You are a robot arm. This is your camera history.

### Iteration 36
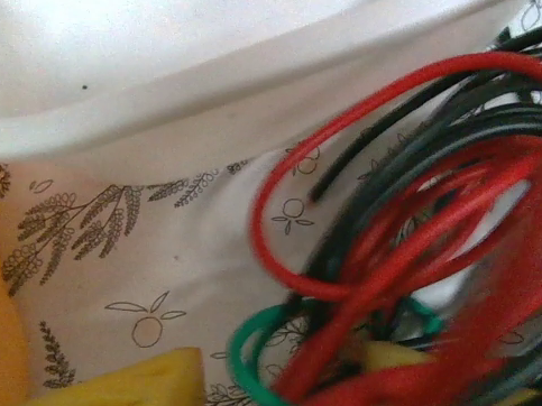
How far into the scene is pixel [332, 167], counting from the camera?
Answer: 121 mm.
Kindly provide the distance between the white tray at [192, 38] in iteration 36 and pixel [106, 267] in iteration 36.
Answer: Approximately 73 mm.

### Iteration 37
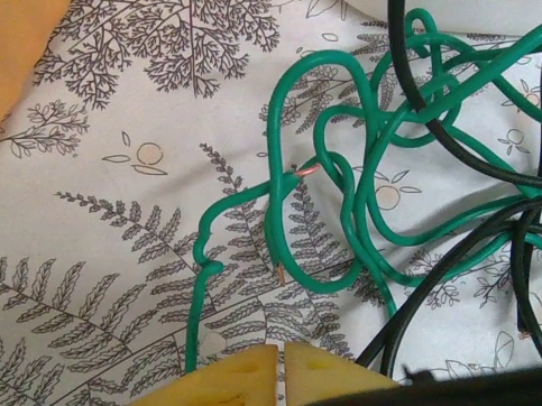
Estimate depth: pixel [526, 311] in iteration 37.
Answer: It's roughly 122 mm from the lens.
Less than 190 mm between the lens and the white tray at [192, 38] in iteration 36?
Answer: yep
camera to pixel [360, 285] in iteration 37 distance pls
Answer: 127 mm from the camera.
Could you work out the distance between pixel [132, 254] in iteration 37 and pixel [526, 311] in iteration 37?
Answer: Around 113 mm, point to point.
